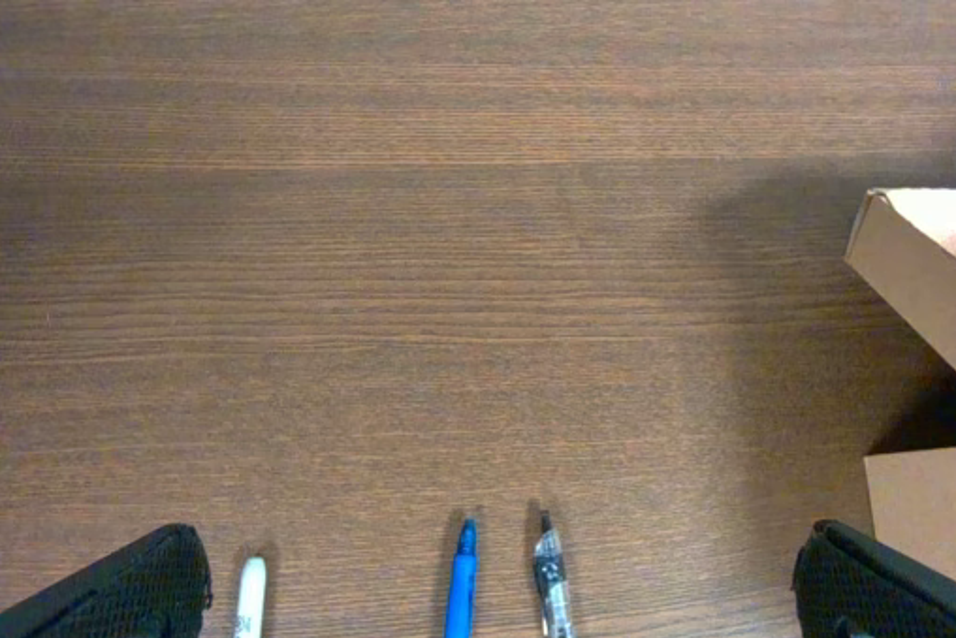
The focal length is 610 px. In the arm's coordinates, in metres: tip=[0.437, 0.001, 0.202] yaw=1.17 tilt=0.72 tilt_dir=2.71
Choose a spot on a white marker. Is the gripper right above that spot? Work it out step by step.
White marker: at (249, 603)
Where the gripper would land: (496, 521)
Gap right in the picture ≈ -0.111 m
Gap up in the picture ≈ -0.037 m
Picture right, in the arm's axes = (cos(yaw), sin(yaw)) = (cos(1.17), sin(1.17)) = (0.390, 0.921)
Picture up, in the arm's axes = (-sin(yaw), cos(yaw)) = (-0.921, 0.390)
Move = gap right × picture right + gap up × picture up = -0.111 × (0.390, 0.921) + (-0.037) × (-0.921, 0.390) = (-0.009, -0.117) m
New position = tip + move = (0.437, 0.001) + (-0.009, -0.117) = (0.428, -0.116) m
Distance to move = √((-0.009)² + (-0.117)²) = 0.117 m
Lined up (within 0.02 m)? 0.117 ≥ 0.02, so no
